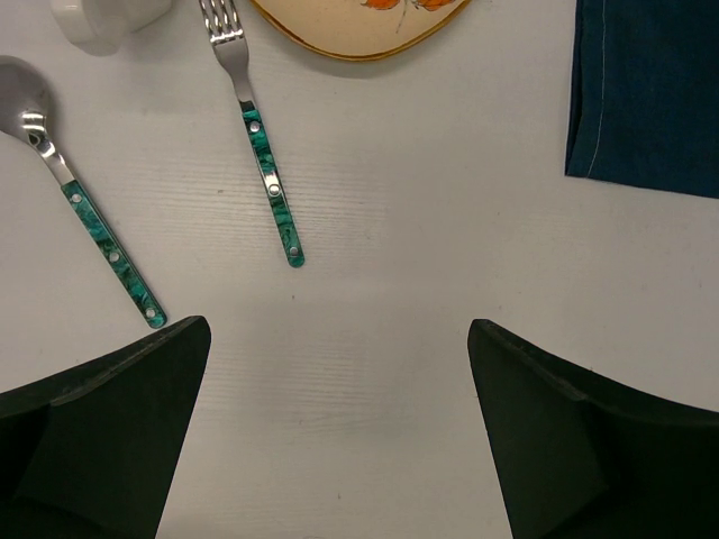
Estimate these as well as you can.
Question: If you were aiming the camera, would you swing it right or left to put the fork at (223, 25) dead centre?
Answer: left

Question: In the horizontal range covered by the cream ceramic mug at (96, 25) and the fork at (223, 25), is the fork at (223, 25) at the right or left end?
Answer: right

